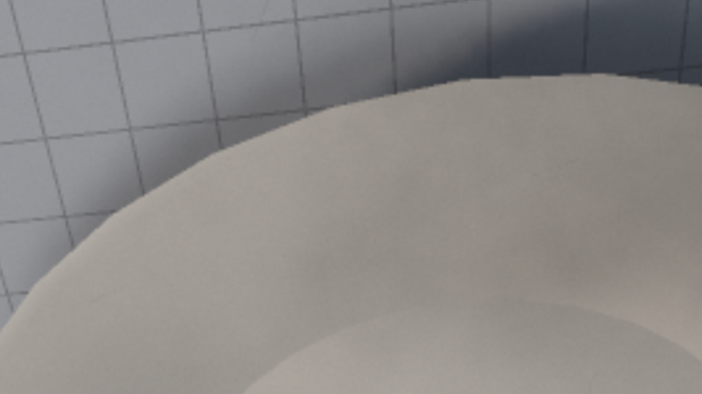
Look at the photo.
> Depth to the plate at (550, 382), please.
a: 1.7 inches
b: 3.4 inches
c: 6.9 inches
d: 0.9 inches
c
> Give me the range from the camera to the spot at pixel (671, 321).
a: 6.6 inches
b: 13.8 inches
a
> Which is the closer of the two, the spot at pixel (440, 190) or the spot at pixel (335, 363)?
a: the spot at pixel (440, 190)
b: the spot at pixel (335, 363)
a
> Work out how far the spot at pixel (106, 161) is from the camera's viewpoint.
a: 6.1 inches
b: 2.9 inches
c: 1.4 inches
a
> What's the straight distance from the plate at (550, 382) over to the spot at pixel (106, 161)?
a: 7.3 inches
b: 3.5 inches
b
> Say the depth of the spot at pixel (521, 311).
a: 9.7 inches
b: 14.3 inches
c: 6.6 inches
c
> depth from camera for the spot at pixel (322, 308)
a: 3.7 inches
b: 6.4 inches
b
